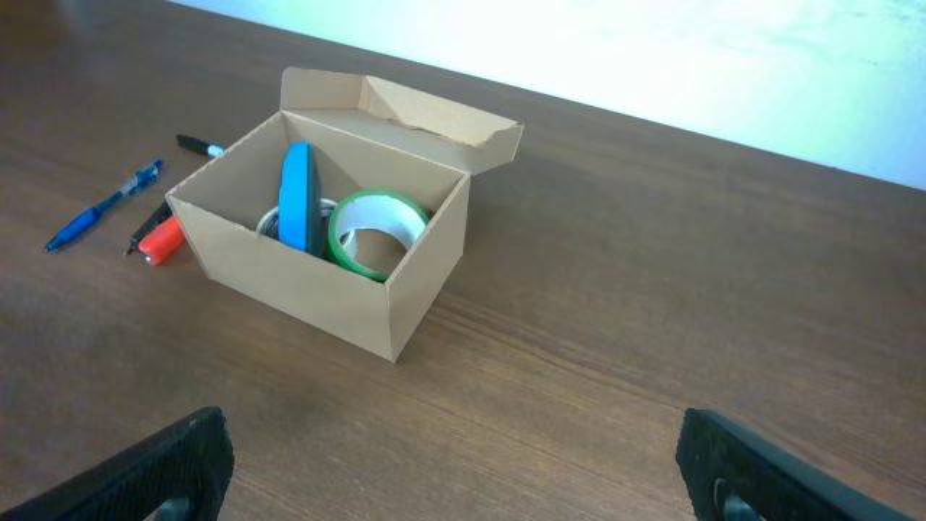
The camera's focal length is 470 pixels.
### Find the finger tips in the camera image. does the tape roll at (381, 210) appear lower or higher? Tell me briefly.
The tape roll at (381, 210) is higher in the camera image.

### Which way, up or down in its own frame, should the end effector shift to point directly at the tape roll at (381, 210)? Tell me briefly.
Shift down.

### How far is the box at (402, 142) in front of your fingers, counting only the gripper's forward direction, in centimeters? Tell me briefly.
Still 36.8 centimeters.

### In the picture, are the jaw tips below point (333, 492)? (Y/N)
N.

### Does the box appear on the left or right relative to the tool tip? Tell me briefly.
The answer is left.

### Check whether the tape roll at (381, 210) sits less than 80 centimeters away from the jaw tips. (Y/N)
Y

